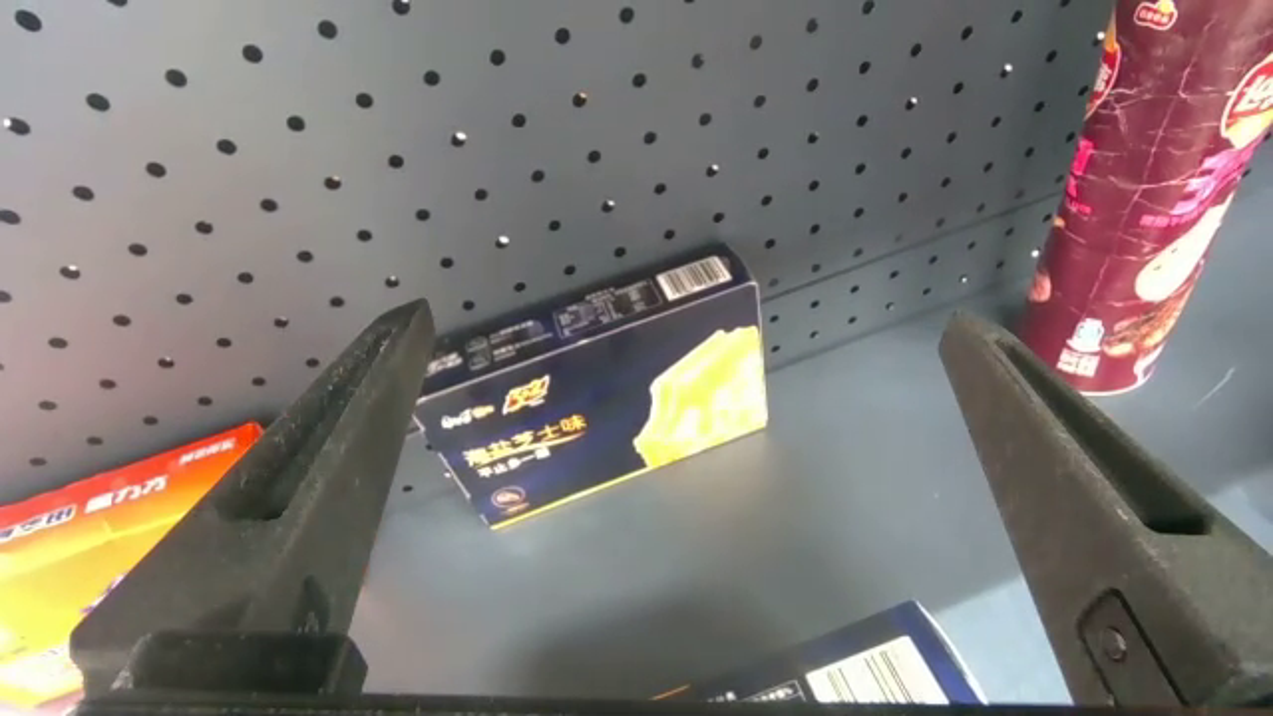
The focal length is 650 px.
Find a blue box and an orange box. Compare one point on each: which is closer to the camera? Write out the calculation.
Blue box: at (603, 384), depth ≈ 31.8 cm
Orange box: at (86, 528), depth ≈ 27.9 cm
Depths: 27.9 < 31.8
Closer to the camera: orange box
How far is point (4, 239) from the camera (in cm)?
24.3
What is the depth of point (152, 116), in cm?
23.4
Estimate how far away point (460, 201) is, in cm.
29.0
